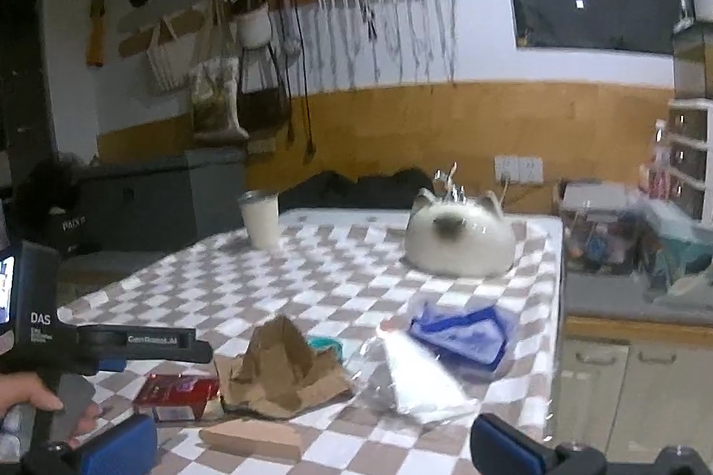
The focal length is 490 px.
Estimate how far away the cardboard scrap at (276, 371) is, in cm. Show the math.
True span ≈ 9.6 cm
Endpoints: (223, 398), (321, 350)
Apparent span = sqrt((321 - 223)^2 + (398 - 350)^2) = 109 px
Depth = focal length * true span / apparent span = 490 * 9.6 / 109 = 43.2 cm
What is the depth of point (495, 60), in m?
1.411
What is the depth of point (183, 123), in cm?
204.3
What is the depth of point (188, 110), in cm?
201.0
